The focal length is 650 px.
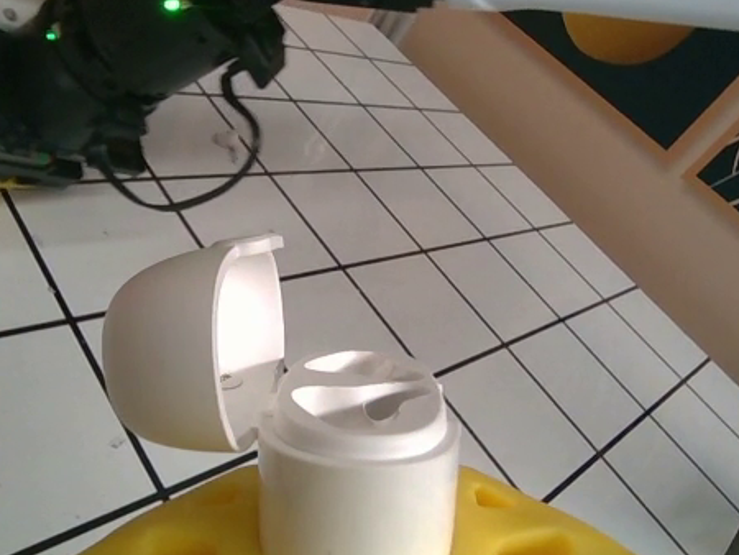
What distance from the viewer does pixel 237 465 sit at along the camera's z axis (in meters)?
0.306

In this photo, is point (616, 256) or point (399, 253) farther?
point (616, 256)

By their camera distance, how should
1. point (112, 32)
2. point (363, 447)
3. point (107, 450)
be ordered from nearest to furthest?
point (363, 447)
point (112, 32)
point (107, 450)

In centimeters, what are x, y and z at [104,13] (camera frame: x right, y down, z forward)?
(-9.8, -9.8, 23.3)

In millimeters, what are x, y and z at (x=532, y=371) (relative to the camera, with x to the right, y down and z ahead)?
(122, 71, 496)

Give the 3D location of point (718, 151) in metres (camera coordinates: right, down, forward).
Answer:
(0.372, -0.135, 0.715)

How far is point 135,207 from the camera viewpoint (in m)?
0.394

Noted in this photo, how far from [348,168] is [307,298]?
18.8cm

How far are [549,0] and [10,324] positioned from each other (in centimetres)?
26.5

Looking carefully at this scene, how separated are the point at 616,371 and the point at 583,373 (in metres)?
0.047

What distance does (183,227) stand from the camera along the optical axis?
404 mm

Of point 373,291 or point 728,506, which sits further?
point 728,506

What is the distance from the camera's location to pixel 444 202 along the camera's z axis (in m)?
0.621

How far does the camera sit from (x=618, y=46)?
762 millimetres

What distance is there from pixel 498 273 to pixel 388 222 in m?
0.111

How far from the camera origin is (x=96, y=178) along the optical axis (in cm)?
39.3

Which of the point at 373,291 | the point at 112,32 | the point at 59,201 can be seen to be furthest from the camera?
the point at 373,291

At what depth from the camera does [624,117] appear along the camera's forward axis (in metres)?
0.768

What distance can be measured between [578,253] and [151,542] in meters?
0.679

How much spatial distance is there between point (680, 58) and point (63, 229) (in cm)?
66.6

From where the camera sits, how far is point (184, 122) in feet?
1.607

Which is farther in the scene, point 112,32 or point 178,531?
point 112,32

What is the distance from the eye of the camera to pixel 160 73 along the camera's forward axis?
243 mm
